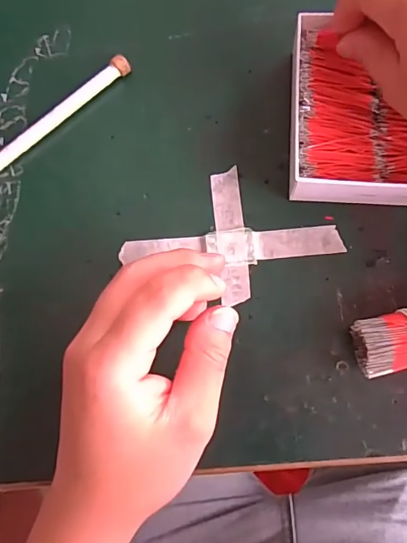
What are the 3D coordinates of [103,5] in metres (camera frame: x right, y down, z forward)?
(-0.074, -0.197, 0.323)

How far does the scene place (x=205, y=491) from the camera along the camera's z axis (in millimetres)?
456

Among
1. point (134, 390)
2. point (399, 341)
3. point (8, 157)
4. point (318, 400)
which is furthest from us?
point (8, 157)

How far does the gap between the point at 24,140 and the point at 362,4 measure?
0.733 ft

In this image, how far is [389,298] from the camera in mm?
276

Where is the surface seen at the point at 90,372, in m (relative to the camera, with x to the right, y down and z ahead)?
(-0.049, 0.043, 0.210)

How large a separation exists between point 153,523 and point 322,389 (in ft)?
0.780

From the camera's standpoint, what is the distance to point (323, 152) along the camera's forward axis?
0.264 meters

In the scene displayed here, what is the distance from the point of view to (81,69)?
0.321m

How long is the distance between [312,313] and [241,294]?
45 millimetres

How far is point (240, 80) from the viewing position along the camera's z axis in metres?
0.302

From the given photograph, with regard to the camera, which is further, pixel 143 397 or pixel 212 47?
pixel 212 47

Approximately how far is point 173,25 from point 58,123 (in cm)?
11.0

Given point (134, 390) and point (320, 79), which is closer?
point (134, 390)

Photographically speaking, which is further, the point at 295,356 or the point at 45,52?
the point at 45,52

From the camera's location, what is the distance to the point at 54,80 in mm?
319

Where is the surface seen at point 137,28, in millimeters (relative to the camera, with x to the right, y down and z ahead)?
(-48, -177, 316)

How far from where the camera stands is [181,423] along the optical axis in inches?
8.61

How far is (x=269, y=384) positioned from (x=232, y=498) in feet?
0.737

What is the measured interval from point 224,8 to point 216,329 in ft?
0.772

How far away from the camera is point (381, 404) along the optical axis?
0.888ft

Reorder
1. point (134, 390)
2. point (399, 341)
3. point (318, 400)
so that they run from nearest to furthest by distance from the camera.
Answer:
point (134, 390), point (399, 341), point (318, 400)

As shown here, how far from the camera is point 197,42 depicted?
310mm
